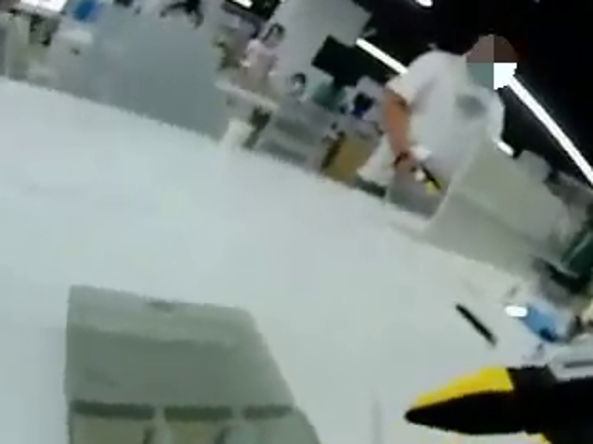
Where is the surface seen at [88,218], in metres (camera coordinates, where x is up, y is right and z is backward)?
(0.015, -0.268, -0.474)

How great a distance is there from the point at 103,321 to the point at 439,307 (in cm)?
61.6

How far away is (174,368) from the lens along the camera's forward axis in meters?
0.28

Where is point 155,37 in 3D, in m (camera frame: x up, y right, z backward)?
(0.578, -0.453, -1.115)

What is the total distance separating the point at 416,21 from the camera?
4840 millimetres

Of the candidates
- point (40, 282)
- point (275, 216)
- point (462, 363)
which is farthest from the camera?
point (275, 216)

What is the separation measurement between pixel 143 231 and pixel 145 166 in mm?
256

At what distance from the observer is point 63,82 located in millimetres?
1000

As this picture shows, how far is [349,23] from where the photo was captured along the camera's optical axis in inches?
197.49

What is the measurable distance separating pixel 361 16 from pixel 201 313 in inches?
218.55

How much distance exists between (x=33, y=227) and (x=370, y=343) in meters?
0.44

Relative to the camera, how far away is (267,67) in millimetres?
3979

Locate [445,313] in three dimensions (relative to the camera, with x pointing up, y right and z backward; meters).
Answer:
(-0.167, 0.274, -0.703)

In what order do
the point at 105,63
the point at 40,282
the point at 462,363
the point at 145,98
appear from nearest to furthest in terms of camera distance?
1. the point at 40,282
2. the point at 462,363
3. the point at 105,63
4. the point at 145,98

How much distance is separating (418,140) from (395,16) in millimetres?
4192

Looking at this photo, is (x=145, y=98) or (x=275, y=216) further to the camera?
(x=145, y=98)

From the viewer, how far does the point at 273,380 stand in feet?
0.99

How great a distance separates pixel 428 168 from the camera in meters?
1.58

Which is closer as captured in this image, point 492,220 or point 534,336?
point 534,336

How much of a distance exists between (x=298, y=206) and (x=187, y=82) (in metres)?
0.65

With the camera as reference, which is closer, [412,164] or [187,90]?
[187,90]

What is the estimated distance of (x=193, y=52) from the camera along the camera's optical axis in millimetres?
1218

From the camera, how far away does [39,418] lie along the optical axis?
0.21 metres
